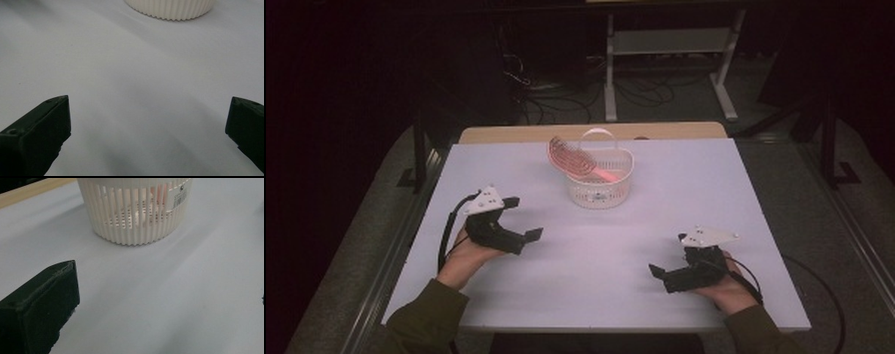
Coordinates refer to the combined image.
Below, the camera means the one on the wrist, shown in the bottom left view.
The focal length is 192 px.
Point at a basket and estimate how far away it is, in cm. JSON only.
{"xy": [137, 201], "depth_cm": 20.5}
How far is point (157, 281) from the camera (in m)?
0.215
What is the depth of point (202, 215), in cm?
31.1
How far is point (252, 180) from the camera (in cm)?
41.4
